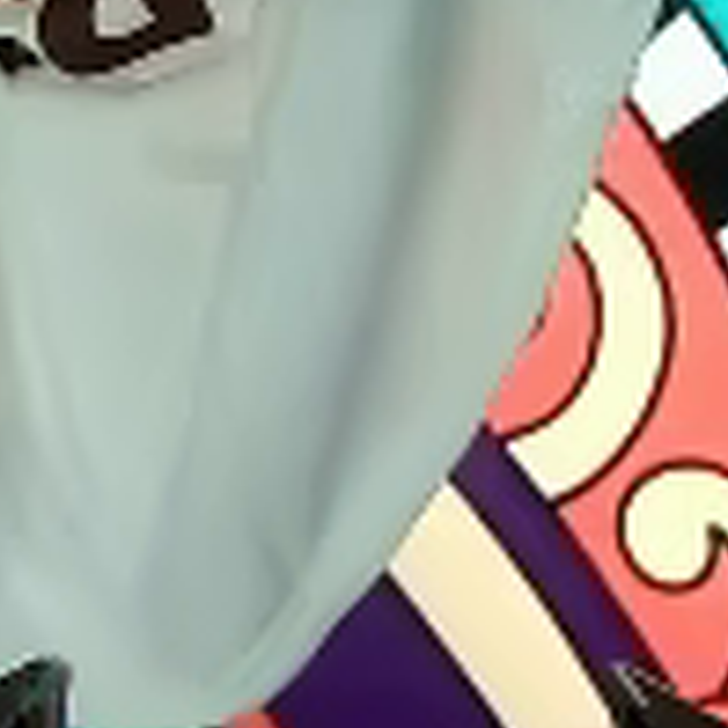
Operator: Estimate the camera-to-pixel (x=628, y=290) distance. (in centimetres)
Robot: 29.1 cm
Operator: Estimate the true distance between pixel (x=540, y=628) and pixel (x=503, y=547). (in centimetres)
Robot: 1.6 cm
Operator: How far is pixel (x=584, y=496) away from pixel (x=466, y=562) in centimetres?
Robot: 2.7 cm
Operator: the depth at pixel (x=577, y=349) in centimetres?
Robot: 29.6 cm
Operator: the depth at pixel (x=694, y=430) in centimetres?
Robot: 29.0 cm
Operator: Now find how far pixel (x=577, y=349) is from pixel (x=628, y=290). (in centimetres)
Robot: 1.4 cm
